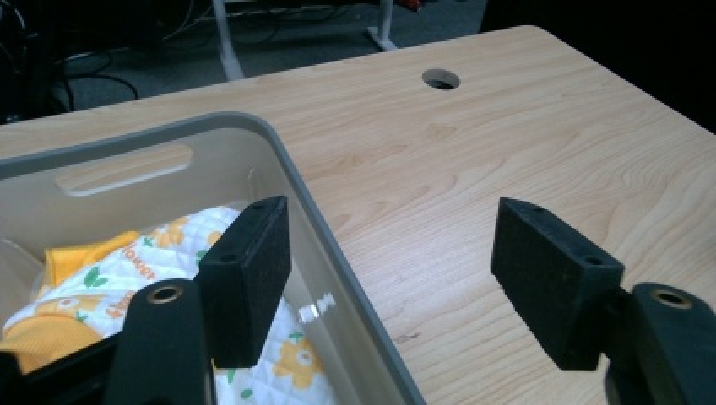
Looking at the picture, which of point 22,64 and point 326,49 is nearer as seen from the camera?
point 22,64

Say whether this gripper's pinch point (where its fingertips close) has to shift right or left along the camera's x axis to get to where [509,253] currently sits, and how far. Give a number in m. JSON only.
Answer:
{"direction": "right", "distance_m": 0.029}

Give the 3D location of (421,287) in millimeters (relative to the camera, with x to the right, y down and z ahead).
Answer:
(48, 65, 281)

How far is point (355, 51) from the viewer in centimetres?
178.5

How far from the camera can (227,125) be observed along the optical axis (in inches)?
10.21

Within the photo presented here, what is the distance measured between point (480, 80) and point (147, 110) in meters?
0.398

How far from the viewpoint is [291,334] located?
0.211 m

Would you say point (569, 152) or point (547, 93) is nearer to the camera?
point (569, 152)

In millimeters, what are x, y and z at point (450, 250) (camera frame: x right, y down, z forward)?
(76, 40, 304)

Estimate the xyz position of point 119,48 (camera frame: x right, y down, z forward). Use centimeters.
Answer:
(-105.7, -68.5, 160.6)

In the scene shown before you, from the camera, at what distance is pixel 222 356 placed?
0.075 m

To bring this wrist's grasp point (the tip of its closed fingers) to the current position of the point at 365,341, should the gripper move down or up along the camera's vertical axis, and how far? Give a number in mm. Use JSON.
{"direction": "down", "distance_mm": 62}

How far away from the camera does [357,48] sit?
5.913ft

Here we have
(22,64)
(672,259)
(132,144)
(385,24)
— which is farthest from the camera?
(385,24)

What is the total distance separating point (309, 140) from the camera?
37.7cm

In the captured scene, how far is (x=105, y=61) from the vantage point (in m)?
1.550

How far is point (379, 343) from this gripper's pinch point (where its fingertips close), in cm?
7.9

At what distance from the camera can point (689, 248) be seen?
1.063 ft

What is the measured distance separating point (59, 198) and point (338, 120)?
0.254 m

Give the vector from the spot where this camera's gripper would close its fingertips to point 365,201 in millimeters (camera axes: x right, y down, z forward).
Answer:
(-3, -9, 218)

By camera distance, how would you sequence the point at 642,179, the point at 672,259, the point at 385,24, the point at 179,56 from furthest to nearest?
the point at 385,24 → the point at 179,56 → the point at 642,179 → the point at 672,259

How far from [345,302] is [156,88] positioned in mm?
1588

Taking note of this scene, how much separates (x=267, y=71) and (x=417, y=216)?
1.492 meters

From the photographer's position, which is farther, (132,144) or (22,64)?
(22,64)

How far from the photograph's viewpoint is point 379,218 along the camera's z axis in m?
0.320

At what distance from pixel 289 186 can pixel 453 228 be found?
0.509ft

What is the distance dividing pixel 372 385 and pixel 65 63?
1.898 m
